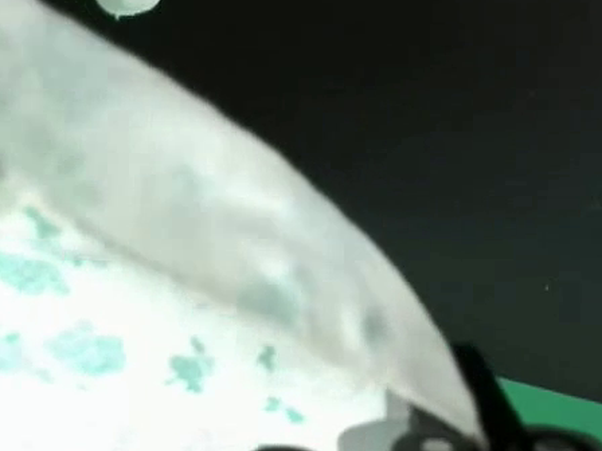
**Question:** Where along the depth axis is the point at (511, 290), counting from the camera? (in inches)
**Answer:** 15.7

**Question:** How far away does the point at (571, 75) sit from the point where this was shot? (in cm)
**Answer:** 31.6

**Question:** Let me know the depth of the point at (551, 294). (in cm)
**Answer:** 39.7

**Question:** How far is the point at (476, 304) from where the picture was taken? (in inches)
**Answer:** 16.2

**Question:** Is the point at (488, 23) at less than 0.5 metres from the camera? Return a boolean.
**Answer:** true

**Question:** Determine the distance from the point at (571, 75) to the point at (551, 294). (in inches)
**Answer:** 4.4

